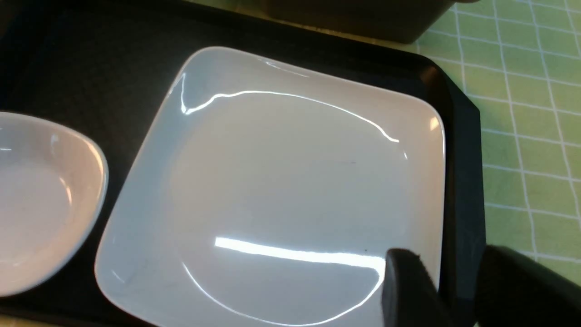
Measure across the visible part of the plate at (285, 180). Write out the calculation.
True size ~ 24.7 cm
Opposite edges: (130, 170), (440, 252)
Size in pixels = sqrt((440 - 130)**2 + (252 - 170)**2) = 321 px
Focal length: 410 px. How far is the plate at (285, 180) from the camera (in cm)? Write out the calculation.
Distance = focal length * true size / size in pixels = 410 * 24.7 / 321 = 31.5 cm
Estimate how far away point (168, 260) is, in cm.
29.9
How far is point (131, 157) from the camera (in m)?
0.334
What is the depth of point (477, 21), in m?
0.468
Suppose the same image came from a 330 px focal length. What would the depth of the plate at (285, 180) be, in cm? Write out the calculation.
Distance = focal length * true size / size in pixels = 330 * 24.7 / 321 = 25.4 cm
